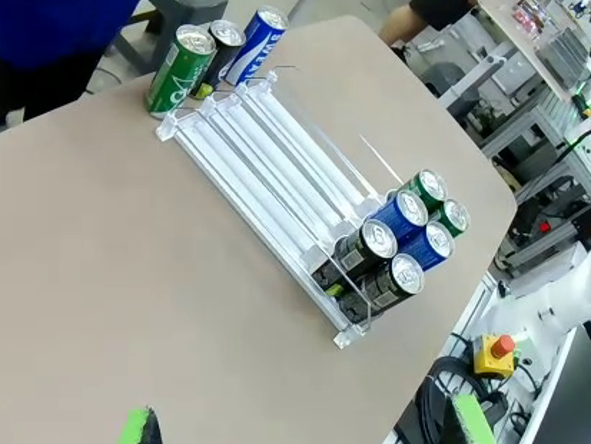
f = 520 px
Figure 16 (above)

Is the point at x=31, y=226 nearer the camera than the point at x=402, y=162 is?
Yes.
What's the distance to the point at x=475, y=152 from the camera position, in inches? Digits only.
45.3
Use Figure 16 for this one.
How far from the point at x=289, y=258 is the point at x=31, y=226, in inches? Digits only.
12.8
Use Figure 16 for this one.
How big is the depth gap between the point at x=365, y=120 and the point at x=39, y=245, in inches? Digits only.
17.2
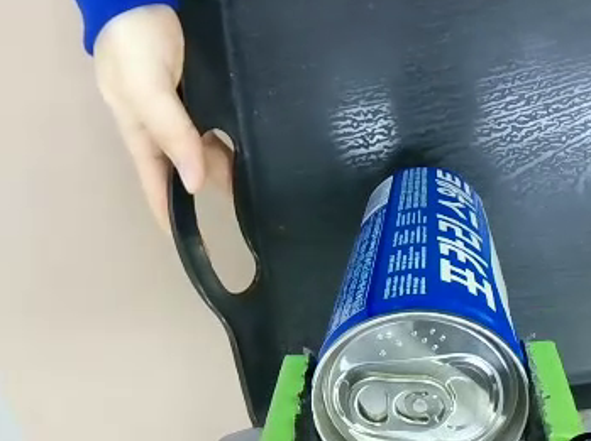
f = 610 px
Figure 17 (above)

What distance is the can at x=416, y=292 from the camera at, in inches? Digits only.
5.3
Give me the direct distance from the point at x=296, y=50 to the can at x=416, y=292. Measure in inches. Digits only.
7.7
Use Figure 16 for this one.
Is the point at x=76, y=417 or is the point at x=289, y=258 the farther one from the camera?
point at x=289, y=258
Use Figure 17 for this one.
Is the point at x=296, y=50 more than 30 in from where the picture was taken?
No.
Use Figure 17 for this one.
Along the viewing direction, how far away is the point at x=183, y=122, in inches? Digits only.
10.8
